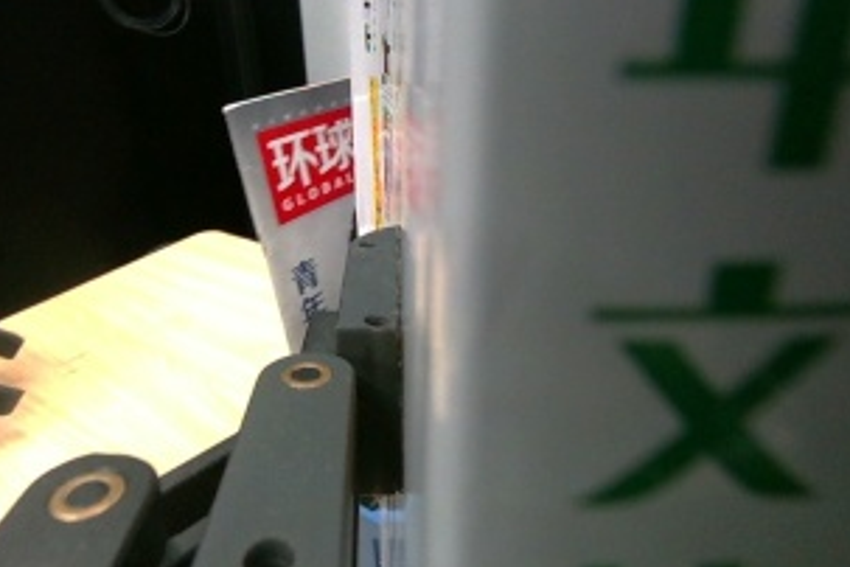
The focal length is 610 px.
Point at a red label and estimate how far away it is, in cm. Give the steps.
Pixel: (307, 144)
Endpoints: (301, 122), (324, 203)
Apparent size = sqrt((324 - 301)^2 + (203 - 122)^2) = 84 px
True size: about 4.6 cm
Distance = focal length * true size / apparent size = 610 * 4.6 / 84 = 33.4 cm
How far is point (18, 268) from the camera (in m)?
1.59
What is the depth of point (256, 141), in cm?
30.3
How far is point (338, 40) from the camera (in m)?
1.90
